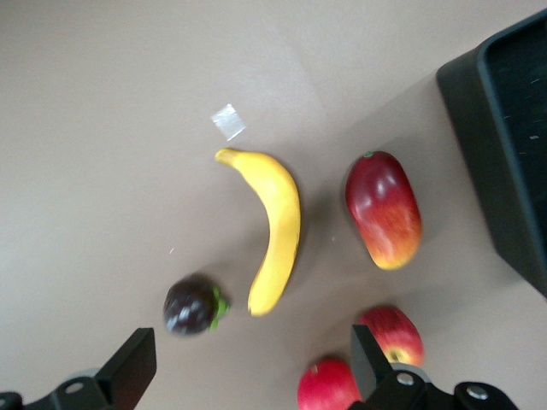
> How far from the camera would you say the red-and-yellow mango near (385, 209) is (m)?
0.304 meters
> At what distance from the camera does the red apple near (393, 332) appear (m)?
0.339 meters
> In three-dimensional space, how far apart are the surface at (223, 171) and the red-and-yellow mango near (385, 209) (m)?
0.171 meters
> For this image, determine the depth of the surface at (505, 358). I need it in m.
0.409 meters
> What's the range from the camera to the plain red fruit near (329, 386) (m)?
0.369 meters
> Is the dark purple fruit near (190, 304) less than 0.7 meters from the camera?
Yes
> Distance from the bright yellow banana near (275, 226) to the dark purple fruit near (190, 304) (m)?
0.124 meters
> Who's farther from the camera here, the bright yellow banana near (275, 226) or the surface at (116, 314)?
The surface at (116, 314)
